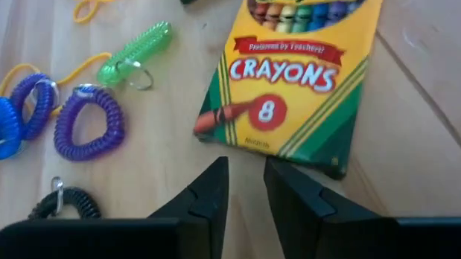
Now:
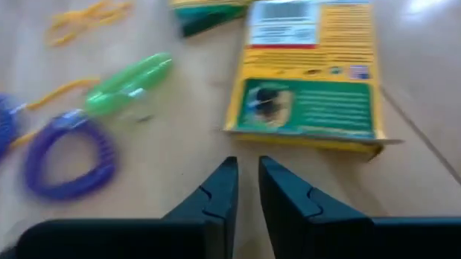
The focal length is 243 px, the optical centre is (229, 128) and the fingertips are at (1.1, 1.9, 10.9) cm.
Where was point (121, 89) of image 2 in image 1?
[127, 60]
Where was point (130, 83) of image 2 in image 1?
[136, 54]
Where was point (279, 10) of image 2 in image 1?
out of view
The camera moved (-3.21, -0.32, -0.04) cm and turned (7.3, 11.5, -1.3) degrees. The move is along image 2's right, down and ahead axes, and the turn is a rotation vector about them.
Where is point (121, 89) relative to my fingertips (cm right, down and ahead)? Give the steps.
Same point in image 1: (127, 60)
Lens distortion: small
With the camera's turn undone = (127, 60) rotated by (-7.3, -11.5, 1.3) degrees = (69, 84)
Parallax in x = 69 - 121 = -52 px
Pixels from centre = 69 - 229 = -160 px
Depth = (focal length * move right - pixels from centre * move ahead) / parallax = (243 * (-3.21) - (-160) * (-0.04)) / (-52) = (-780.03 - 6.4) / (-52) = -786.43 / (-52) = 15.1 cm
Right of the camera = (x - centre x) * depth / focal length = (121 - 229) * 15.1 / 243 = -6.7 cm
Down from the camera = (y - centre y) * depth / focal length = (89 - 128) * 15.1 / 243 = -2.4 cm
Offset = (right, down, depth) - fingertips = (-6.7, -2.4, 15.1) - (1.1, 1.9, 10.9) = (-7.8, -4.3, 4.2) cm
Between the fingers? no
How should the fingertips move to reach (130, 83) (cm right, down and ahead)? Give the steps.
Same point in image 1: (136, 54)
Lens distortion: small
With the camera's turn undone = (136, 54) rotated by (-7.3, -11.5, 1.3) degrees = (80, 78)
Parallax in x = 80 - 130 = -50 px
Pixels from centre = 80 - 229 = -149 px
Depth = (focal length * move right - pixels from centre * move ahead) / parallax = (243 * (-3.21) - (-149) * (-0.04)) / (-50) = (-780.03 - 5.96) / (-50) = -785.99 / (-50) = 15.7 cm
Right of the camera = (x - centre x) * depth / focal length = (130 - 229) * 15.7 / 243 = -6.4 cm
Down from the camera = (y - centre y) * depth / focal length = (83 - 128) * 15.7 / 243 = -2.9 cm
Offset = (right, down, depth) - fingertips = (-6.4, -2.9, 15.7) - (1.1, 1.9, 10.9) = (-7.5, -4.8, 4.8) cm
Between the fingers? no
